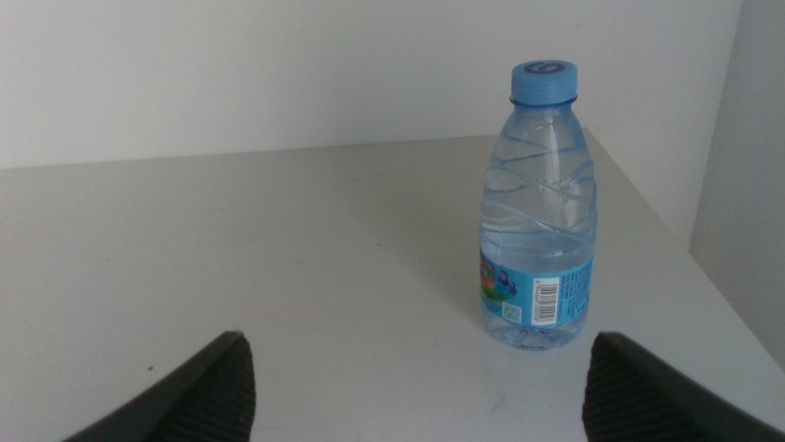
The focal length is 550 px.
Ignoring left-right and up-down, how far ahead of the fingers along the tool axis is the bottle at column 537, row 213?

182 mm.

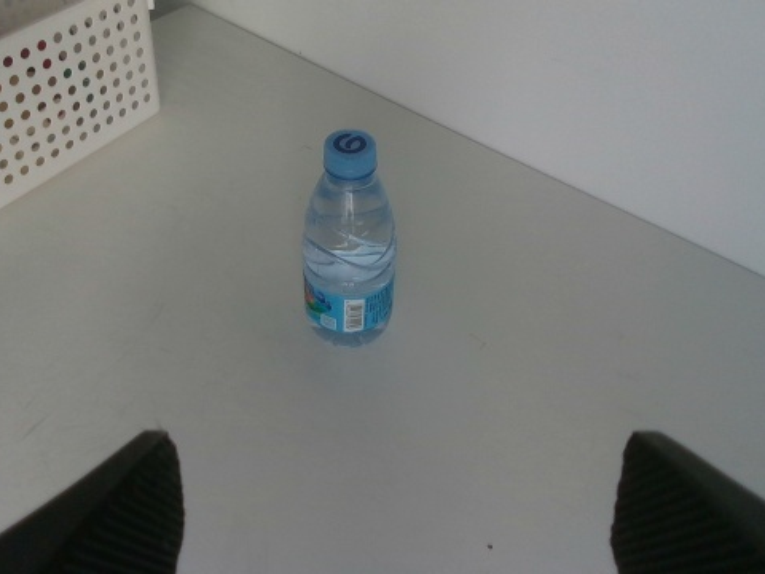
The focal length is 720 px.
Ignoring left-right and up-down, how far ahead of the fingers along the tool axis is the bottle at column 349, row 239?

329 mm.

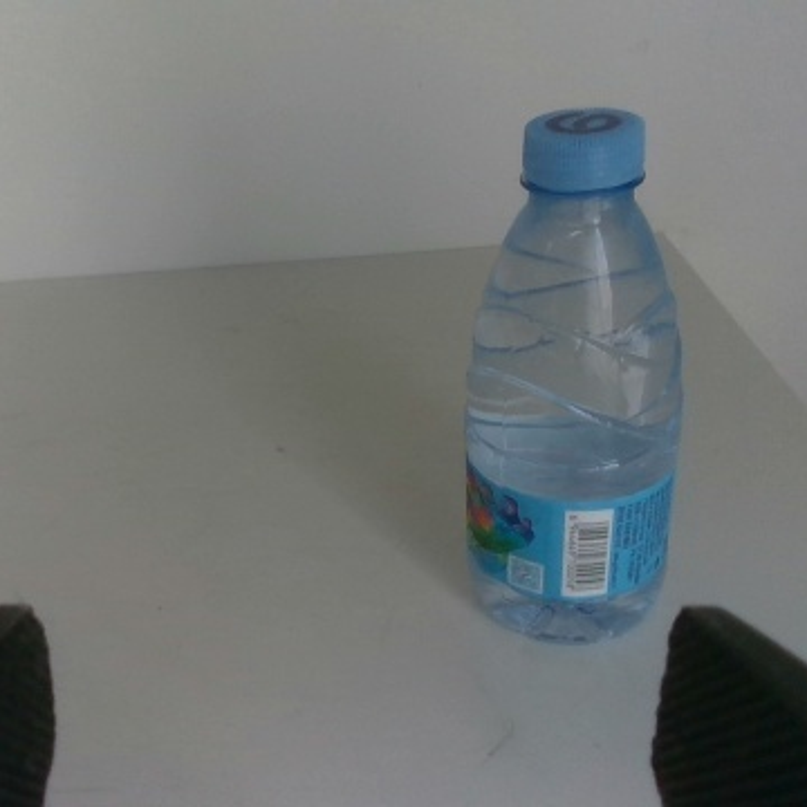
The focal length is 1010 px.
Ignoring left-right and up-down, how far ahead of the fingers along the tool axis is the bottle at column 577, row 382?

179 mm.

